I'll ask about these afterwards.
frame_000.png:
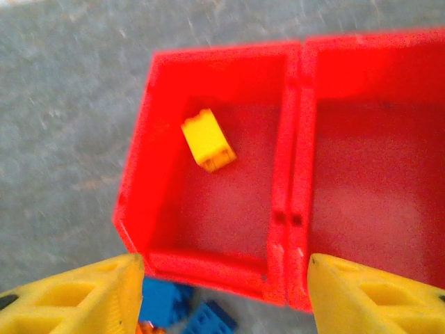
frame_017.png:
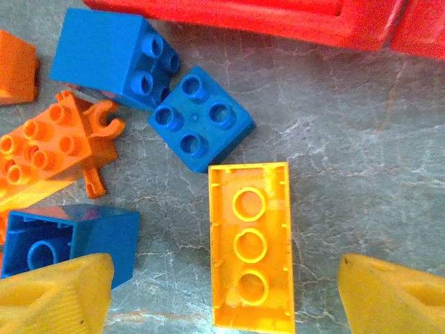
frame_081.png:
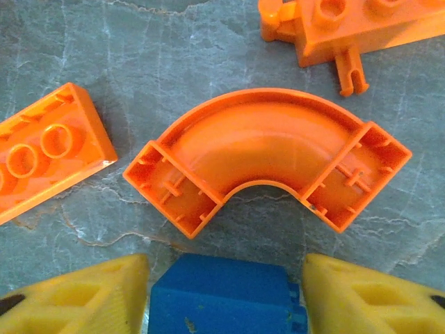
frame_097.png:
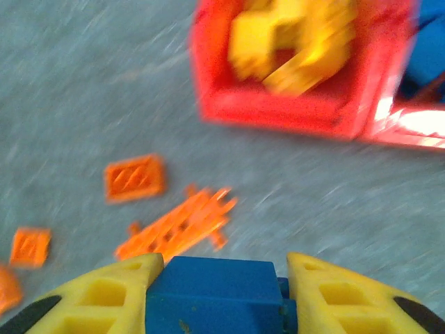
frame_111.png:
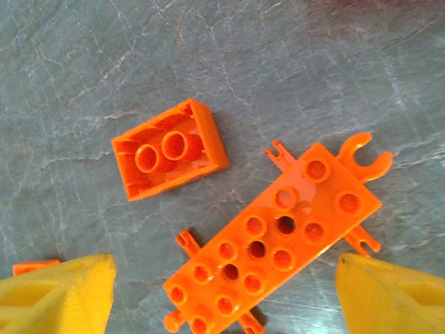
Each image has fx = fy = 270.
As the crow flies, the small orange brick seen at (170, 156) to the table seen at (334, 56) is 8.4 centimetres.
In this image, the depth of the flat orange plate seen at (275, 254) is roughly 10.6 centimetres.
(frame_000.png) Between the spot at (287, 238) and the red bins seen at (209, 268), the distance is 7.3 centimetres.
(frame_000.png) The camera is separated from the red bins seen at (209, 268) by 19.7 centimetres.
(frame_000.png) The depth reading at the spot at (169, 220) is 24.4 centimetres.
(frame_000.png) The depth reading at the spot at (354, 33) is 26.2 centimetres.
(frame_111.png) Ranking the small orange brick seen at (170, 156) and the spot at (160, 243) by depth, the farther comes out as the spot at (160, 243).
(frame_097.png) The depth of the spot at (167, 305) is 6.9 centimetres.
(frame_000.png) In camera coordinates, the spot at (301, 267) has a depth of 15.8 centimetres.
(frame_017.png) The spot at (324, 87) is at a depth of 11.4 centimetres.
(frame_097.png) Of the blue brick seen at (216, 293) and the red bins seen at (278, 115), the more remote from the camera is the red bins.
